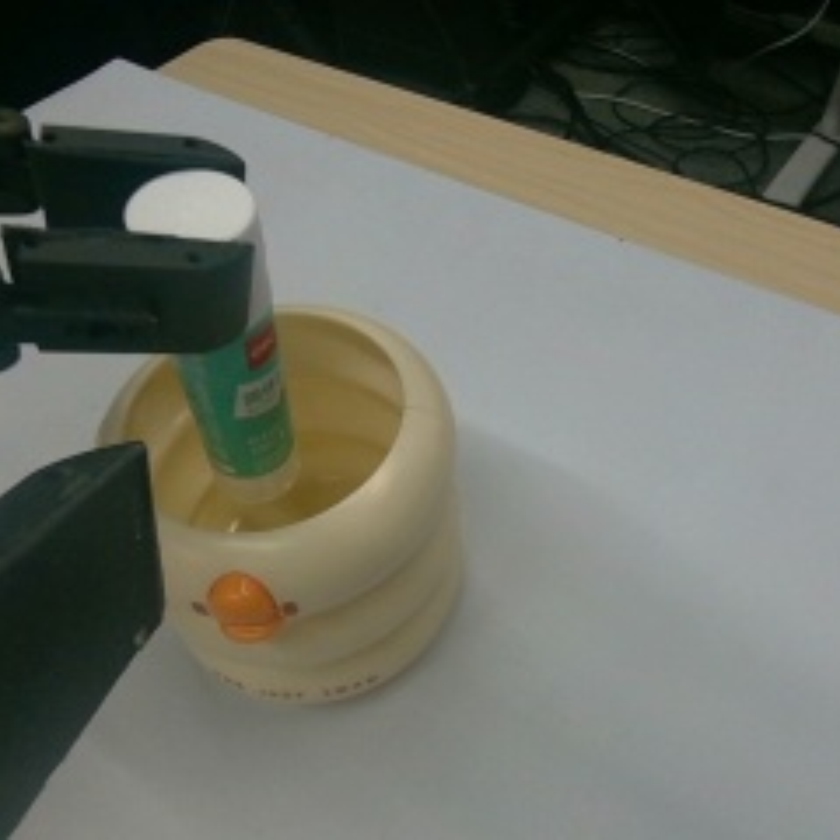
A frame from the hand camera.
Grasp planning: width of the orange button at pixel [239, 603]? 0.5 in.
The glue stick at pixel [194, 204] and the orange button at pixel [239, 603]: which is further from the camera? The orange button.
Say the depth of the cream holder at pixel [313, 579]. 7.3 in.
